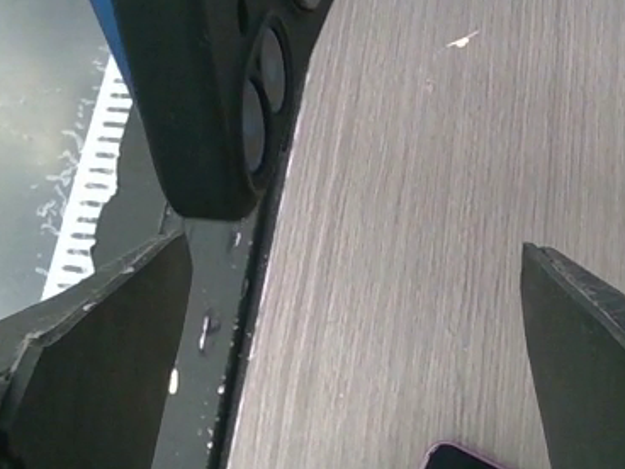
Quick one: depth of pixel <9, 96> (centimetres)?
51.9 cm

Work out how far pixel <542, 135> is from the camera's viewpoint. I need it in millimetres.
449 mm

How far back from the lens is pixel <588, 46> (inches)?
18.1 in

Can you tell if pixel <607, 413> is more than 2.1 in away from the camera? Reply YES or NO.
YES

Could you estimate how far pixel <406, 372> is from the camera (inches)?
16.8 in

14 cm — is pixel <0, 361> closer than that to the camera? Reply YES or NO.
YES

